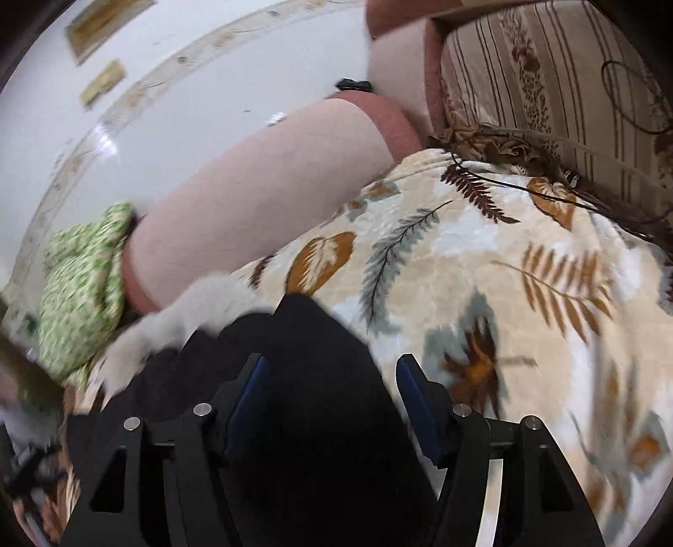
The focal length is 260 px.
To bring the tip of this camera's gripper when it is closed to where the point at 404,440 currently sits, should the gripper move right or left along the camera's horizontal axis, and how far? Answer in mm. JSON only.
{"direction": "right", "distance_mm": 46}

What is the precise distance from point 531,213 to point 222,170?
577mm

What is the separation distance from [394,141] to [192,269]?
0.508m

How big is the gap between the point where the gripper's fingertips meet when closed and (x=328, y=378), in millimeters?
51

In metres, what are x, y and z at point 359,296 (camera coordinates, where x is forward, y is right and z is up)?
(0.309, 0.032, -0.008)

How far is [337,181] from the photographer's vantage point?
0.486m

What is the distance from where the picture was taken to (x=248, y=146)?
0.500m

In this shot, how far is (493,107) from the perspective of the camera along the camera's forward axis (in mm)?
324

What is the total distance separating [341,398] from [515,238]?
276 millimetres

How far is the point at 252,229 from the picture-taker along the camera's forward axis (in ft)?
1.586

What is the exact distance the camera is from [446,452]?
0.060 m

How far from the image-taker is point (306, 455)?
0.442 feet

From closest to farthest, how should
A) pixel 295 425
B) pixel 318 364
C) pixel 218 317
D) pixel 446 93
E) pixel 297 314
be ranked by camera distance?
pixel 295 425
pixel 318 364
pixel 297 314
pixel 218 317
pixel 446 93

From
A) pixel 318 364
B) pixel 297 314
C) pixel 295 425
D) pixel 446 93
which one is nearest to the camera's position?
pixel 295 425

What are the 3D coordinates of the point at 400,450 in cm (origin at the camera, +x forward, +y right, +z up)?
(14.1, 4.4, -10.4)

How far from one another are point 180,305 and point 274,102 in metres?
0.627

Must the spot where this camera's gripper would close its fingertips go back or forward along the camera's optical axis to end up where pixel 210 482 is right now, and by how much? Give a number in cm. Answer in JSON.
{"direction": "back", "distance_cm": 8.5}

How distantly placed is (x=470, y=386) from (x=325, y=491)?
0.450ft

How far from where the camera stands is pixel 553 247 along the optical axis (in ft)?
0.729

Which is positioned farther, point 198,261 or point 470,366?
point 198,261

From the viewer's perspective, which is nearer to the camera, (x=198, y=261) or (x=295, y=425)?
(x=295, y=425)

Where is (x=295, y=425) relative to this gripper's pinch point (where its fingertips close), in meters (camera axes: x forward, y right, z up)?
(0.019, -0.025, -0.050)

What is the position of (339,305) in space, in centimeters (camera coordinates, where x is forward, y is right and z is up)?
(31.3, 0.8, -1.9)

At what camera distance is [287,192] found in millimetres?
475

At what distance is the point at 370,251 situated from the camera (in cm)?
35.3

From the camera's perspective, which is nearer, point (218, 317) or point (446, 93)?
point (218, 317)

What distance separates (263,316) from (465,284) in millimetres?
194
